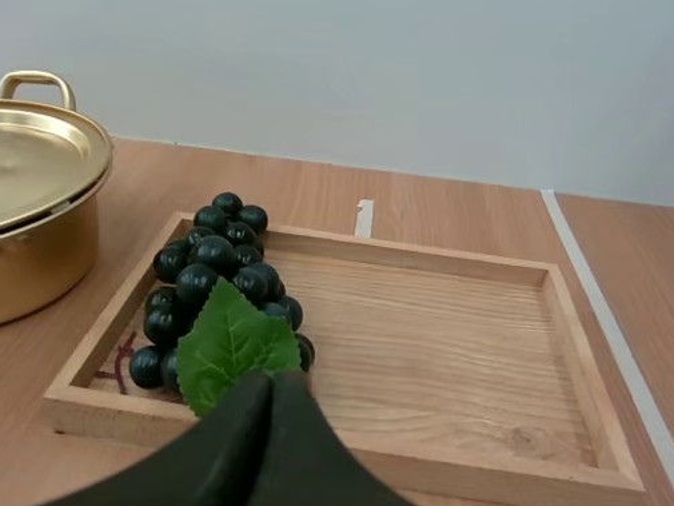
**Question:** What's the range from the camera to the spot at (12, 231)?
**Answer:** 251 millimeters.

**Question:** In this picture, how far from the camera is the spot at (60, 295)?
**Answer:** 310 millimeters from the camera.

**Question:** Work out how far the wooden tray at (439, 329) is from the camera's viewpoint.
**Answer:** I'd estimate 307 millimeters.

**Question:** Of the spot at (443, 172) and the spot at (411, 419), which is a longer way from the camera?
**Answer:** The spot at (443, 172) is deeper.

